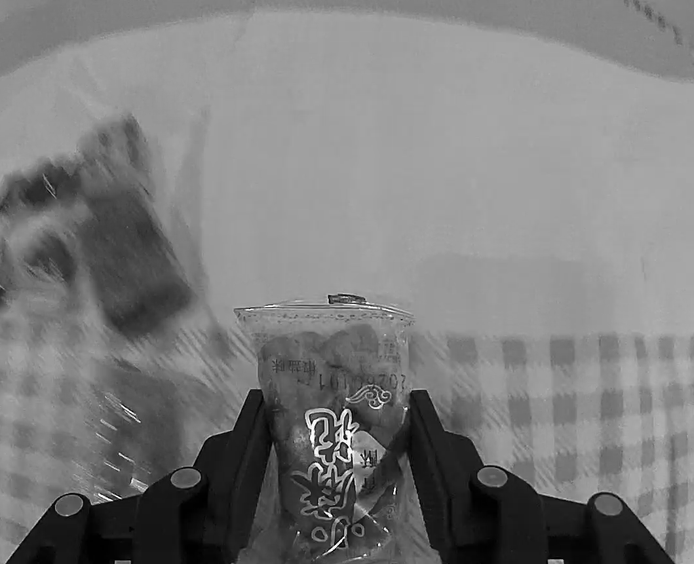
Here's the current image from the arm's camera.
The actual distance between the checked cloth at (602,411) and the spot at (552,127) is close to 0.16 m.
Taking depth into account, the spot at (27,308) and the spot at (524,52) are 0.35 m apart.
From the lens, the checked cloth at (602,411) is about 0.14 m away.
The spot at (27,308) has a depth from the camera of 0.15 m.
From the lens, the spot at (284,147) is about 0.19 m away.
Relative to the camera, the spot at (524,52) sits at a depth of 0.24 m.
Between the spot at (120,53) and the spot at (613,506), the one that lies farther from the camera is the spot at (120,53).
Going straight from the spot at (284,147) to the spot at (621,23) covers 0.38 m.
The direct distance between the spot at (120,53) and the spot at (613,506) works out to 0.35 m.
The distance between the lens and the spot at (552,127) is 0.21 m.
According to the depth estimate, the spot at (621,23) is 0.28 m from the camera.
